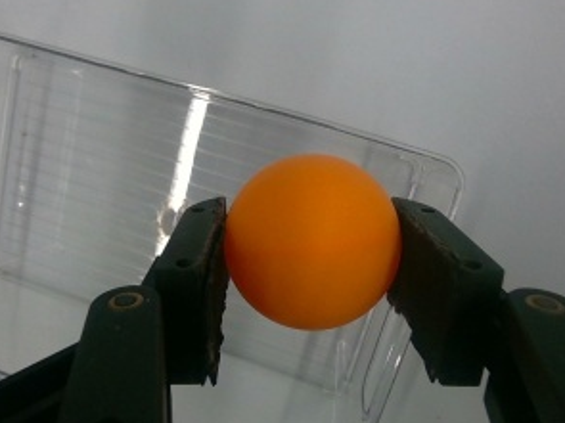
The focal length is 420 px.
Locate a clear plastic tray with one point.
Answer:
[58, 196]

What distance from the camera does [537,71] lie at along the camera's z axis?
21.1cm

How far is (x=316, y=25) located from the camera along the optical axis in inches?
8.80

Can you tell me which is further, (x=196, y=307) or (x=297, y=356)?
(x=297, y=356)

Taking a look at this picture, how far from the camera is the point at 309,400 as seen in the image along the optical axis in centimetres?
26.7

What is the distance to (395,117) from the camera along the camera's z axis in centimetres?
22.6

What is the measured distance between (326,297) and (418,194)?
0.565ft

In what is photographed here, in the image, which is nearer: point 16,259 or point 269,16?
point 269,16

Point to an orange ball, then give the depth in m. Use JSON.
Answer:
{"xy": [313, 240], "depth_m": 0.075}

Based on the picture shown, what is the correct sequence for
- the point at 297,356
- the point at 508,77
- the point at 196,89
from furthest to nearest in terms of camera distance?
the point at 297,356 → the point at 196,89 → the point at 508,77

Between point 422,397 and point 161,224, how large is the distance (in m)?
0.191

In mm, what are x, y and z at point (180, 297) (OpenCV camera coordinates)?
(-16, 14, 66)

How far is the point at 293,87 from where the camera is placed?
0.232 m

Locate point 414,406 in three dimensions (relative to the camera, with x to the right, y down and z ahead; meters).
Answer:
(0.081, 0.119, 0.257)

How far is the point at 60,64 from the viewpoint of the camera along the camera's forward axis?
0.251 metres

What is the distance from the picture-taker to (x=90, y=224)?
26.8cm

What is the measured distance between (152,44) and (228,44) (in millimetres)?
47

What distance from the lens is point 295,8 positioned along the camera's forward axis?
0.223 metres

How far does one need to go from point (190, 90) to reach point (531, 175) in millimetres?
193
